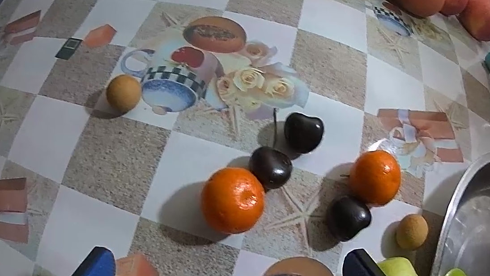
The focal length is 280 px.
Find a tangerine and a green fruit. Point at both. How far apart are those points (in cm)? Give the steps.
Tangerine: pixel (233, 196), depth ≈ 14.4 cm
Green fruit: pixel (397, 268), depth ≈ 13.5 cm
Gap in the image plane ≈ 10.9 cm
Depth gap = 14.4 - 13.5 = 0.9 cm
Straight-line distance = sqrt(gap in the image plane^2 + depth gap^2) = sqrt(10.9^2 + 0.9^2) = 10.9 cm
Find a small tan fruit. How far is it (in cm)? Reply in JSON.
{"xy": [412, 232], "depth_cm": 15.1}
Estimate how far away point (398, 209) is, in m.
0.175
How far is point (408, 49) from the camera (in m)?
0.217
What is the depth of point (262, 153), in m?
0.163
